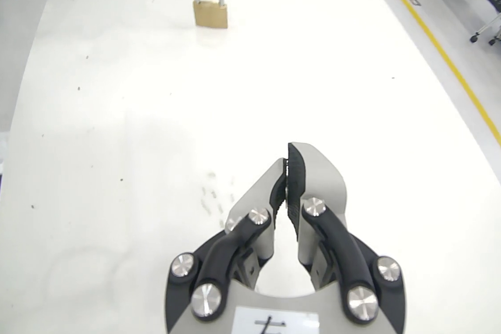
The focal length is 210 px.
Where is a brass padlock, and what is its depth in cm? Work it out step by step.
Location: (209, 13)
Opposite edges: (193, 2), (224, 2)
Apparent span = 224 − 193 = 31 px
Physical span ≈ 4.0 cm
Distance from the camera = focal length × physical span / apparent span = 210 × 4.0 / 31 = 27.1 cm
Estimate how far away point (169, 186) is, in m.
0.203
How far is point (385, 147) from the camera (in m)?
0.276
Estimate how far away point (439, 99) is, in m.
0.341
